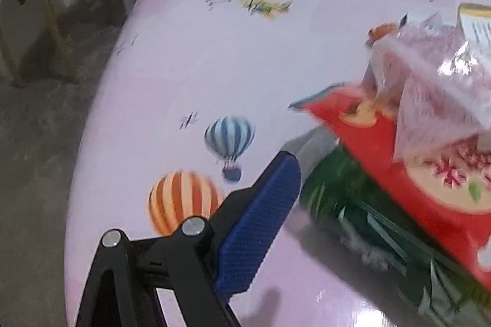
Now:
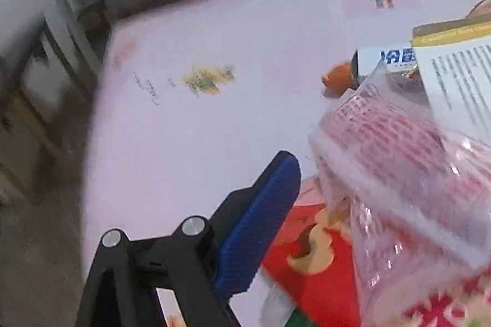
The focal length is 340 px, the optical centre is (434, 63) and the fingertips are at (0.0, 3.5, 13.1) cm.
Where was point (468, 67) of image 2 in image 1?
out of view
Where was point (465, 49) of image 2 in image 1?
out of view
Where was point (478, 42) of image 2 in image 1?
out of view
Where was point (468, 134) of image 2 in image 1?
out of view
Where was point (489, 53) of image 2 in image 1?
out of view
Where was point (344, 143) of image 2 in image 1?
[409, 43]
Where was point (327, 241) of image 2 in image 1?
[371, 111]
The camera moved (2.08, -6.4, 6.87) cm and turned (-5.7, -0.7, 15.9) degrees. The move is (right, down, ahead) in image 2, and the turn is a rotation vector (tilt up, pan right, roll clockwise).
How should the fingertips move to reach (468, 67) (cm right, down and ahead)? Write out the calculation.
In image 1: out of view, so can't triangulate
Depth ~ 18.5 cm
Right of the camera = (x - centre x) * depth / focal length = (468 - 434) * 18.5 / 340 = 1.9 cm
Down from the camera = (y - centre y) * depth / focal length = (67 - 63) * 18.5 / 340 = 0.2 cm
Offset = (right, down, depth) - fingertips = (1.9, 0.2, 18.5) - (0.0, 3.5, 13.1) = (1.9, -3.3, 5.4) cm
Between the fingers? no
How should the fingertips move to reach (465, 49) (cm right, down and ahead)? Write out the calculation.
In image 1: out of view, so can't triangulate
Depth ~ 19.6 cm
Right of the camera = (x - centre x) * depth / focal length = (465 - 434) * 19.6 / 340 = 1.8 cm
Down from the camera = (y - centre y) * depth / focal length = (49 - 63) * 19.6 / 340 = -0.8 cm
Offset = (right, down, depth) - fingertips = (1.8, -0.8, 19.6) - (0.0, 3.5, 13.1) = (1.8, -4.3, 6.5) cm
Between the fingers? no
